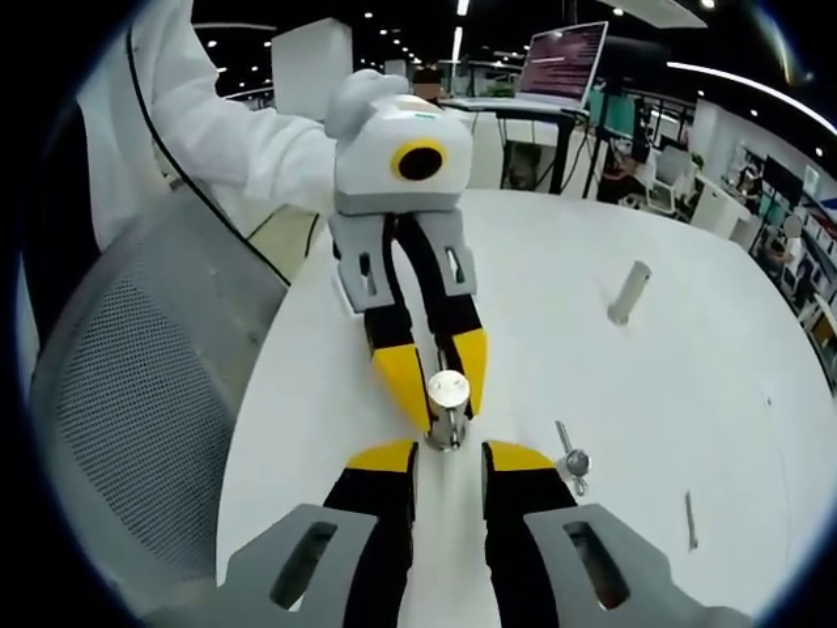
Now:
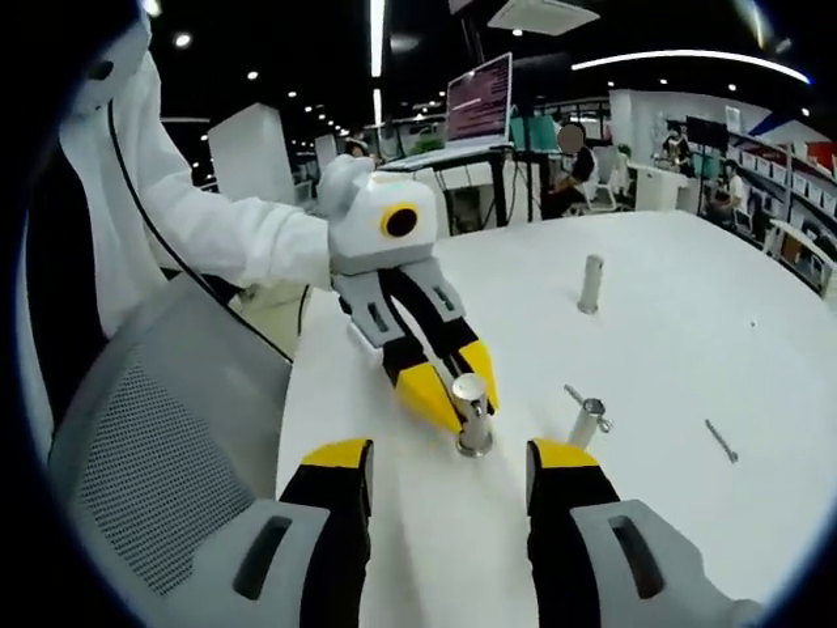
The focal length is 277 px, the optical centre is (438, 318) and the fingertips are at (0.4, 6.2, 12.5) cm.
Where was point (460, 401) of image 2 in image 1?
[434, 403]
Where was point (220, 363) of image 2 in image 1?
[213, 280]
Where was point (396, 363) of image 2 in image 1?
[376, 336]
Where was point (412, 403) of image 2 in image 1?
[387, 386]
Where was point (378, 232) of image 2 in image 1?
[388, 169]
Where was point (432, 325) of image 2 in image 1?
[433, 295]
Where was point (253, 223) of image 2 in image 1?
[263, 136]
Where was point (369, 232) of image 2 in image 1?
[376, 167]
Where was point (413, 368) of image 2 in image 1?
[392, 349]
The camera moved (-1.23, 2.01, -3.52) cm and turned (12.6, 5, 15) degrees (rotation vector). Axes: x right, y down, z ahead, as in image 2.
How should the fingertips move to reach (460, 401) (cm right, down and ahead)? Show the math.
Match in image 1: (434, 403)
Lens distortion: small
Without the rotation = (434, 403) rotated by (-12.6, -5, -15) degrees = (441, 476)
Disparity in y = 476 − 401 = 75 px
Pixels from centre = 476 − 318 = 158 px
Depth = (focal length × move down − pixels from centre × move ahead) ÷ disparity = (277 × 2.01 − 158 × (-3.52)) ÷ 75 = (556.77 − (-556.16)) ÷ 75 = 1112.93 ÷ 75 = 14.8 cm
Right of the camera ≈ 1.2 cm
Down from the camera ≈ 4.6 cm
From the fingertips = (right, down, depth) − fingertips = (1.2, 4.6, 14.8) − (0.4, 6.2, 12.5) = (0.8, -1.6, 2.3) cm
Between the fingers? no
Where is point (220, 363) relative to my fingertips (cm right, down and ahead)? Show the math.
Match in image 1: (213, 280)
Lens distortion: too large to triangulate
Depth by eye ≈ 19.8 cm
Right of the camera ≈ -20.6 cm
Down from the camera ≈ 4.2 cm
From the fingertips = (right, down, depth) − fingertips = (-20.6, 4.2, 19.8) − (0.4, 6.2, 12.5) = (-21.0, -2.0, 7.3) cm
Between the fingers? no
